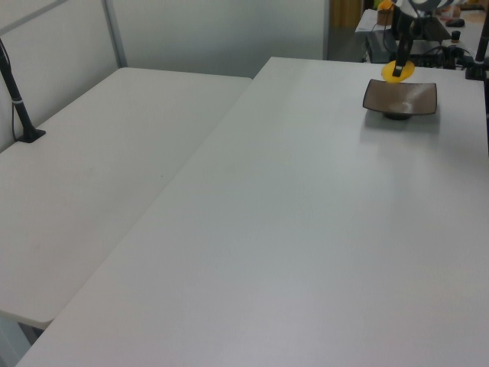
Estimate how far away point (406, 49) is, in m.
1.268
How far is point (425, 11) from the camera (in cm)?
110.6
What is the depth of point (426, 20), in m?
1.254
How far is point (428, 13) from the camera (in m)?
1.222
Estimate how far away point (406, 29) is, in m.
1.265
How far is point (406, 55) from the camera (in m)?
1.279
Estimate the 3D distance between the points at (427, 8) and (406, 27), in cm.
16.9
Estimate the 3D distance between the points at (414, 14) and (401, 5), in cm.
4.8
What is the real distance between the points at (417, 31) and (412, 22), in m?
0.029
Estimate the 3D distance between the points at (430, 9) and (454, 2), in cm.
7.5
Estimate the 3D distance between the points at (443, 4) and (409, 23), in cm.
15.3
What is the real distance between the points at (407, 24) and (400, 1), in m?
0.063
